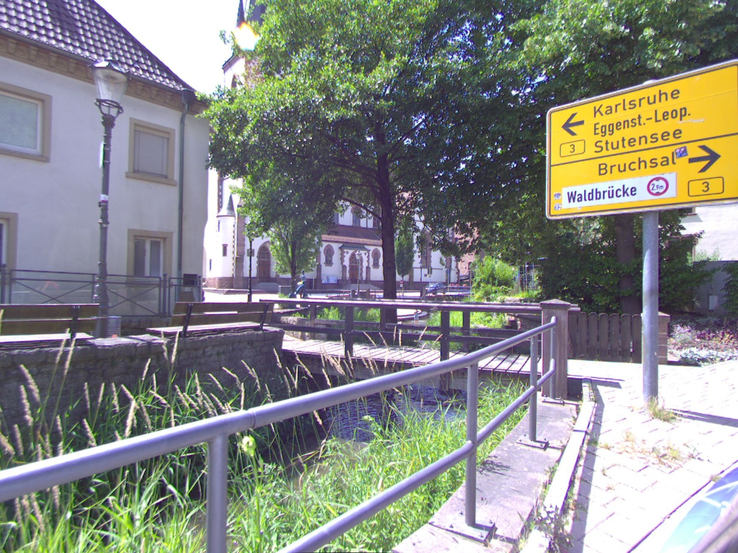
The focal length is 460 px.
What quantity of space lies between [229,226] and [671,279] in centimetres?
4819

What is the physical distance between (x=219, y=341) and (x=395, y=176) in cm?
1086

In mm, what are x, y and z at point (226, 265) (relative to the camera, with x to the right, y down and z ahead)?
(-17122, -1272, 53954)

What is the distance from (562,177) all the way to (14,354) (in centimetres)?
611

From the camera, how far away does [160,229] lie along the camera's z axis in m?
12.8

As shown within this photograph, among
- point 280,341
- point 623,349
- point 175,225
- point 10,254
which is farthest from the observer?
point 175,225

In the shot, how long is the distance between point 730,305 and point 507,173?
706 cm

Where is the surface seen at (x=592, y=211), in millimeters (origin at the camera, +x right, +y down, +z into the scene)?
(2466, -698, 5204)

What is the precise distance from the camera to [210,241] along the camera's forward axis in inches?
2322

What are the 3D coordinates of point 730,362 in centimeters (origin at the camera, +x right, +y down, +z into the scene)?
(521, 120, 689)

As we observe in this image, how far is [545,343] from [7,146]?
474 inches

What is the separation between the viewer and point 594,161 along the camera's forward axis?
16.7 ft

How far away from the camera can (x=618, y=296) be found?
15005 millimetres

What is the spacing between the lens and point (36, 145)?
10.7 m

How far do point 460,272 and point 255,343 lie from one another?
243 feet

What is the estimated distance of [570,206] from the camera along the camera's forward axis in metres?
5.23

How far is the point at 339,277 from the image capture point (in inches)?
2500

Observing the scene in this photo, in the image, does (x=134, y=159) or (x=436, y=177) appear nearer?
(x=134, y=159)

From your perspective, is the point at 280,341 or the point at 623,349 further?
the point at 280,341

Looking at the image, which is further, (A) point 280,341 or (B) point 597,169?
(A) point 280,341

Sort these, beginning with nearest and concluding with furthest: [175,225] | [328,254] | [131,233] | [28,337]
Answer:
1. [28,337]
2. [131,233]
3. [175,225]
4. [328,254]

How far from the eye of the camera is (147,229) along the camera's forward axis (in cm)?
1253

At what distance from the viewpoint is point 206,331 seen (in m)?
6.55
